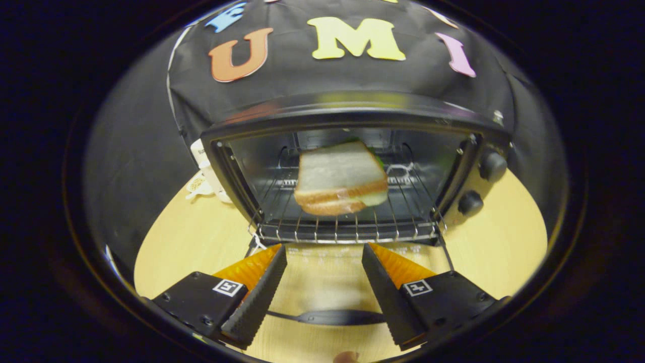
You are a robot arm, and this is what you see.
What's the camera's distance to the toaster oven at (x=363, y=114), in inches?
4.2

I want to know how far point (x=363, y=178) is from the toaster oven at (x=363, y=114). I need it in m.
0.087

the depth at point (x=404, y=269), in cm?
9.3

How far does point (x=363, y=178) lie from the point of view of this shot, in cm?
17.7

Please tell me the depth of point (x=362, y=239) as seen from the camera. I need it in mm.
192

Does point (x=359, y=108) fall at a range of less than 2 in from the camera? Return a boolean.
False

